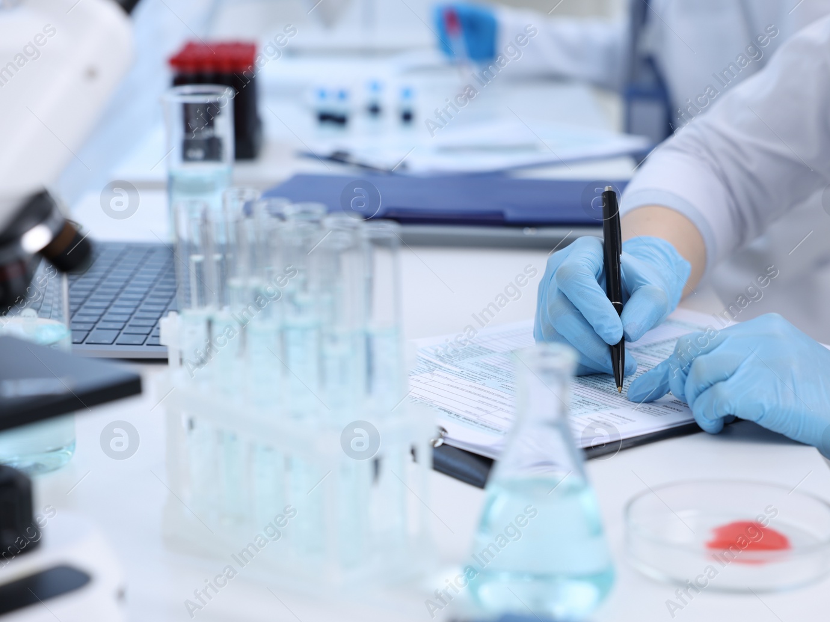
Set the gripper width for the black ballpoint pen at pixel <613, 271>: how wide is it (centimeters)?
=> 0.9 centimetres
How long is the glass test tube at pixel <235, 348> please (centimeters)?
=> 15.5 centimetres
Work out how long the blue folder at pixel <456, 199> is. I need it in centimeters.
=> 31.5 centimetres
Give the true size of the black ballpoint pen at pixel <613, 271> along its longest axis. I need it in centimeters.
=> 12.4 centimetres
